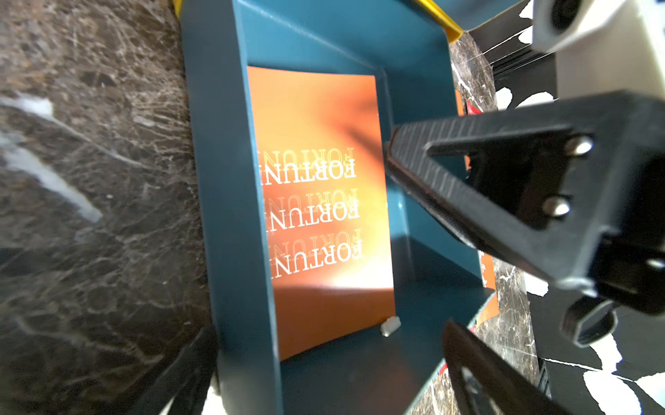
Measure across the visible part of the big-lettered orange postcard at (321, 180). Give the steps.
Real span ≈ 14.0 cm
Edge pixels: (311, 73), (338, 337)
Apparent span = √((338 - 311)² + (337 - 73)²) = 265 px
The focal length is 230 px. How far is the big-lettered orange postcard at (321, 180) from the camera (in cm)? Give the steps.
Distance = focal length · real span / apparent span = 230 · 14.0 / 265 = 12.2 cm
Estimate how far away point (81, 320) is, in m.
0.083
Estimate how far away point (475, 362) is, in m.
0.075
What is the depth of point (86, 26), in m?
0.094
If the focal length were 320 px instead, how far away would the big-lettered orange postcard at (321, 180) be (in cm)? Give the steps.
Distance = focal length · real span / apparent span = 320 · 14.0 / 265 = 16.9 cm
